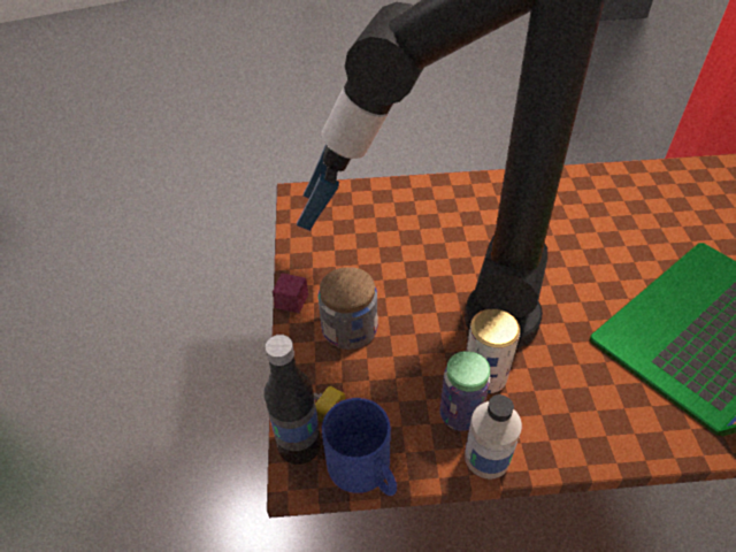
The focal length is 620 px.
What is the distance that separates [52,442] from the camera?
1.534 meters

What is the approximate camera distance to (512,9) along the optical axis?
0.635m

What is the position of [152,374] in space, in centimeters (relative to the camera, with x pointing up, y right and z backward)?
(-26.4, -58.0, -166.4)

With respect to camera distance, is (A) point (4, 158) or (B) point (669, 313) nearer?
(B) point (669, 313)

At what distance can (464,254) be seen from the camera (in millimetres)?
1104

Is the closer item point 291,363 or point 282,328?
point 291,363

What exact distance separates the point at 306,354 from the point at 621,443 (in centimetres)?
47.1

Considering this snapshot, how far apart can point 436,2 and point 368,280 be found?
40.1 centimetres

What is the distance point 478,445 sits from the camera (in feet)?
2.539

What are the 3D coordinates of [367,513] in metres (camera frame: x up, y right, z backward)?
(-0.537, -0.001, -1.399)

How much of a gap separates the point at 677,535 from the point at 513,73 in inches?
77.54

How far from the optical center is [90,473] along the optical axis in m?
1.477

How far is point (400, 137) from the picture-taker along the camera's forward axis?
2.380 metres

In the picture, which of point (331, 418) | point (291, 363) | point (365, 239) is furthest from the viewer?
point (365, 239)

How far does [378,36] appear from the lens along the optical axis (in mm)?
730

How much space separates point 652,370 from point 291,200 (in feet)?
2.315

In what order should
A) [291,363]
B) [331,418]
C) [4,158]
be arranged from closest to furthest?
[291,363]
[331,418]
[4,158]

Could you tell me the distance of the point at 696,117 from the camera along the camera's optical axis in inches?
62.60

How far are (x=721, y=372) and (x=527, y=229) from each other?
38.8 cm

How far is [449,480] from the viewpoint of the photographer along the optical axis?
0.822 metres

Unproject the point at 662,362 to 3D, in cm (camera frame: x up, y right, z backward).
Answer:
(-13.0, 44.1, -92.6)

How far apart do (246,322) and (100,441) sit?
0.484m
